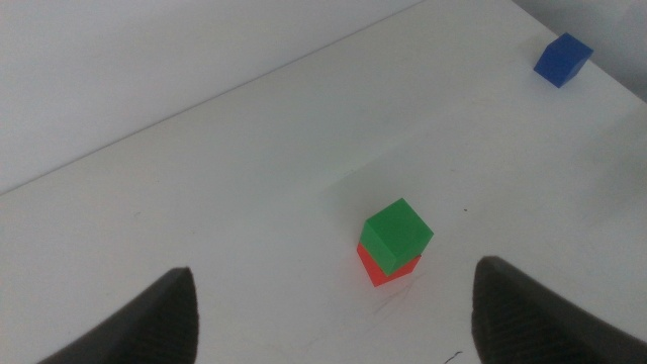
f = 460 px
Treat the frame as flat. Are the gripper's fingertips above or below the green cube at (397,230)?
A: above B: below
B
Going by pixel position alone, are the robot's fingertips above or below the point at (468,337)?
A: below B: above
B
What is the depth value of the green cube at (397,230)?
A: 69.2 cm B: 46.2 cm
B
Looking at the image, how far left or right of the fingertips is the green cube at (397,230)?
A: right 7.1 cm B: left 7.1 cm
A
